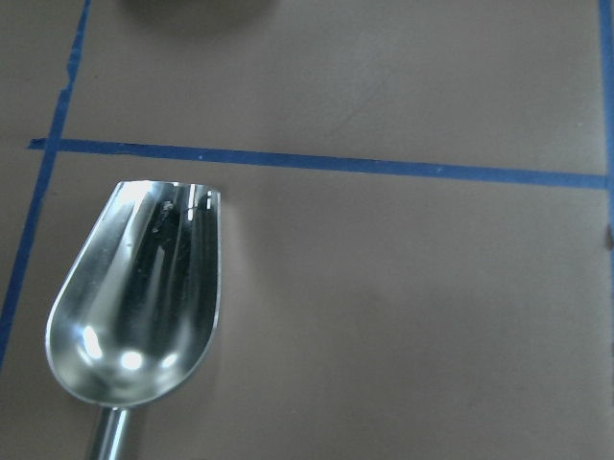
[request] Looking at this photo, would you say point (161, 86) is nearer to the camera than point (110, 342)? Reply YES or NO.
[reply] NO
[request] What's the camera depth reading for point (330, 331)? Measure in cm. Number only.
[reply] 28.9
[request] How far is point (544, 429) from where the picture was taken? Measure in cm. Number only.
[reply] 26.9
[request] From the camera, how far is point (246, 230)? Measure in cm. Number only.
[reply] 30.7
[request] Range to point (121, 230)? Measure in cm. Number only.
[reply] 29.5
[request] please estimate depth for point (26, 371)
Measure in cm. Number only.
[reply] 29.3
